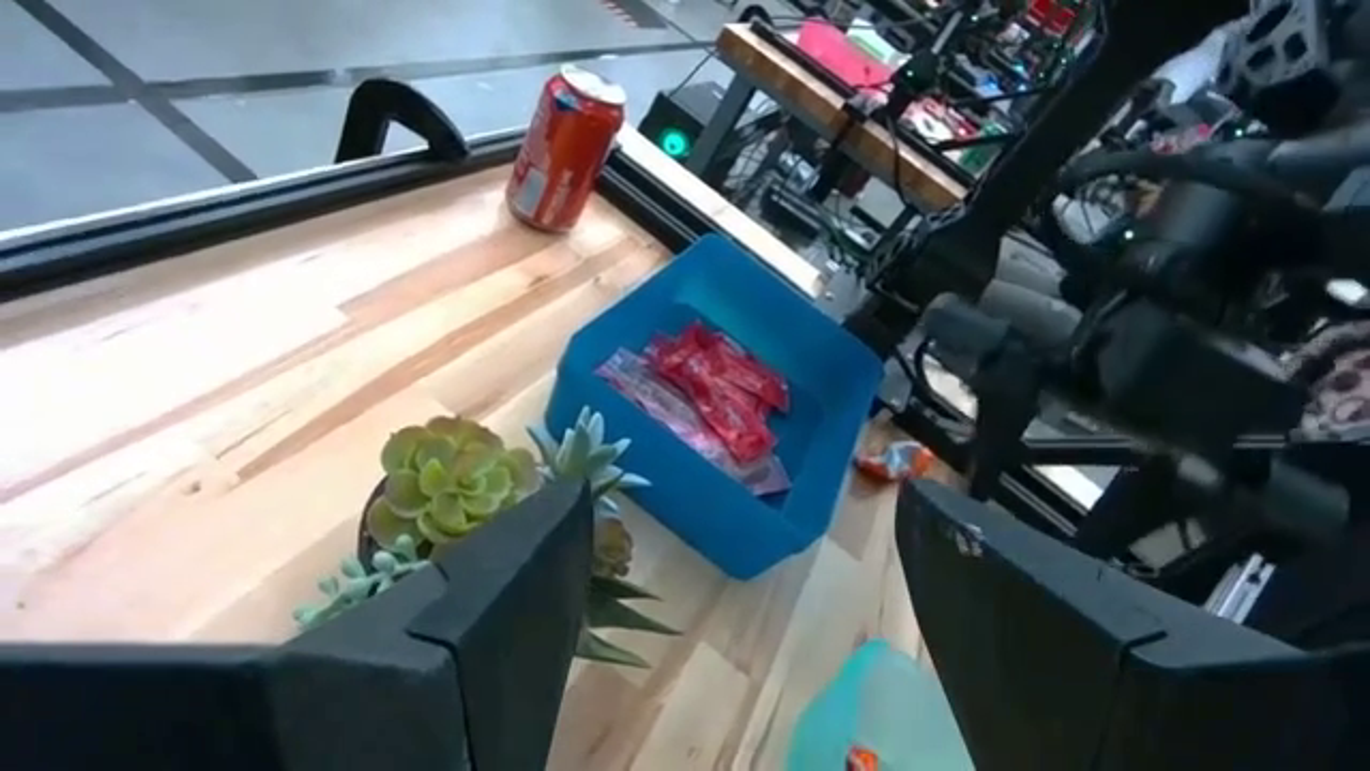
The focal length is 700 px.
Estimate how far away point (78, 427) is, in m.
0.300
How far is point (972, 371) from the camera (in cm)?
31.3
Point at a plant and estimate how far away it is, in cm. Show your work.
Position in the image: (459, 478)
Edge pixels: (367, 522), (502, 439)
Span in the image = sqrt((502 - 367)**2 + (522 - 439)**2) = 158 px
Physical span ~ 6.3 cm
Distance = focal length * physical span / span in the image = 700 * 6.3 / 158 = 27.9 cm
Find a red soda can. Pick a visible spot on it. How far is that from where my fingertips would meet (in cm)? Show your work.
Where the fingertips would meet: at (753, 513), depth ~ 11.0 cm
Red soda can: at (579, 118), depth ~ 52.6 cm
Forward = object depth - fingertip depth = 52.6 - 11.0 = 41.6 cm
Right of the fingertips ~ -9.4 cm
Down from the fingertips ~ -22.6 cm
Total distance = sqrt(forward**2 + right**2 + down**2) = sqrt(41.6**2 + (-9.4)**2 + (-22.6)**2) = 48.3 cm
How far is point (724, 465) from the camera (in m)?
0.478
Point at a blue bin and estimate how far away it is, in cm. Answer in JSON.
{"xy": [716, 288], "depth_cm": 60.6}
